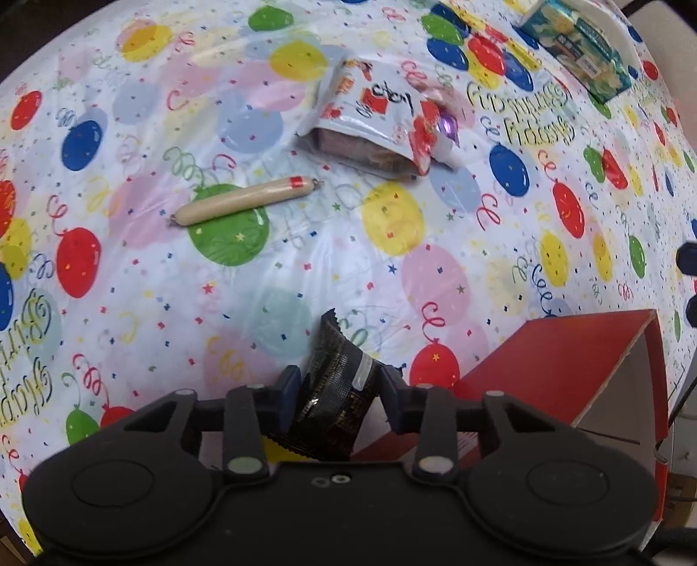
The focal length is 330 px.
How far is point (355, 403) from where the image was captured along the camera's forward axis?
0.457 feet

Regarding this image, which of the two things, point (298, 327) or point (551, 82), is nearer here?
point (298, 327)

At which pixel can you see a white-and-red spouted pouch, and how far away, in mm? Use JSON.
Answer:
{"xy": [370, 109], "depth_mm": 167}

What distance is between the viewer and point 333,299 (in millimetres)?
182

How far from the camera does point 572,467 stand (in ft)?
0.157

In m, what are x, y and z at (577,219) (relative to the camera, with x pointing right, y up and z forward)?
(0.215, 0.070, 0.234)

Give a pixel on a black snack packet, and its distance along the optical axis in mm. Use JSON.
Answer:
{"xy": [336, 392], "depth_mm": 137}

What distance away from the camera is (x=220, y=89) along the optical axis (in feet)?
0.587

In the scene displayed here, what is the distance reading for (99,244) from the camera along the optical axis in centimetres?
15.5

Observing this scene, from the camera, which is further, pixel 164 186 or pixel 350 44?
pixel 350 44

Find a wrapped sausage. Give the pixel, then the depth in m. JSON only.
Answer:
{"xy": [246, 200], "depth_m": 0.171}

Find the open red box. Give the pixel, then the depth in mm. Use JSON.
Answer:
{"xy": [566, 357], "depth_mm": 131}

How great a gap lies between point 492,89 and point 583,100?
18.8 centimetres

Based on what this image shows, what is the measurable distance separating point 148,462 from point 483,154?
26.3cm

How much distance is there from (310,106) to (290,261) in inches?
4.28

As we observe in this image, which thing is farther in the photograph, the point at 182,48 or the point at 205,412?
the point at 182,48

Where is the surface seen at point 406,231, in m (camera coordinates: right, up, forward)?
(0.039, 0.040, 0.195)

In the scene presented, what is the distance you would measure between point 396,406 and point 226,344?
10.1cm

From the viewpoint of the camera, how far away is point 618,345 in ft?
0.347

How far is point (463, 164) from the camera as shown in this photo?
8.10 inches

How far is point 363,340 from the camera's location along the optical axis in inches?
7.20
